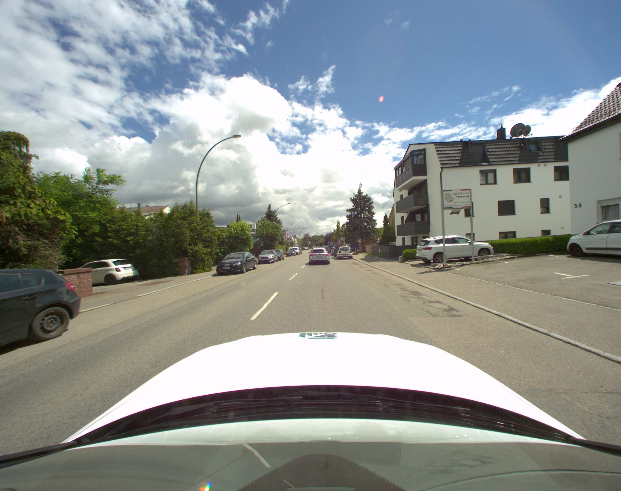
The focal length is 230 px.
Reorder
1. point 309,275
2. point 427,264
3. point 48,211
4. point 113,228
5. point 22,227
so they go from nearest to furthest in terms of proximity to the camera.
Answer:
1. point 22,227
2. point 48,211
3. point 309,275
4. point 427,264
5. point 113,228

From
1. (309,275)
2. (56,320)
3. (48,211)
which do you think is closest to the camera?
(56,320)

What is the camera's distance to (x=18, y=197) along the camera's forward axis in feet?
23.1

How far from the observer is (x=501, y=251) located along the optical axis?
1405 centimetres

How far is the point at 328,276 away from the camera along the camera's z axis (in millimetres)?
12079

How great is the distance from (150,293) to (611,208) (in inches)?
930

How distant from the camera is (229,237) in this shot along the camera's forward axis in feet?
83.5

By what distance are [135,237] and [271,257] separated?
38.0 ft

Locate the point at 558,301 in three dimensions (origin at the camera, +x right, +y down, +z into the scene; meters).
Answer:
(5.60, 1.31, 5.34)

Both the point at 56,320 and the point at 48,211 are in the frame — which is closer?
the point at 56,320

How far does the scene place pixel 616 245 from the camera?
8.93 m

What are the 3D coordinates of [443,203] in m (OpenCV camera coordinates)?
(6.98, -2.15, 12.61)

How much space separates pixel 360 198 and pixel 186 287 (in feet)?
116

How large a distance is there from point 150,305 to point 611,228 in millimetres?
17050

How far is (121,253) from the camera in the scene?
16.1m

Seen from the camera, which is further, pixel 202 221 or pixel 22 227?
pixel 202 221

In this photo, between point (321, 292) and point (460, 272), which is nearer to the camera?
point (321, 292)

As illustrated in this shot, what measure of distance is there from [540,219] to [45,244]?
31.8 meters

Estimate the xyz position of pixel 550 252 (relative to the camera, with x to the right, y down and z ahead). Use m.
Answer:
(12.51, 0.42, 12.33)

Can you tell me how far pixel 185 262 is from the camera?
51.0ft

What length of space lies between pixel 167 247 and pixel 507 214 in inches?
1085

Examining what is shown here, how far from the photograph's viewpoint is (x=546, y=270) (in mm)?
8797

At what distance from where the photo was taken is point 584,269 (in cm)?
821
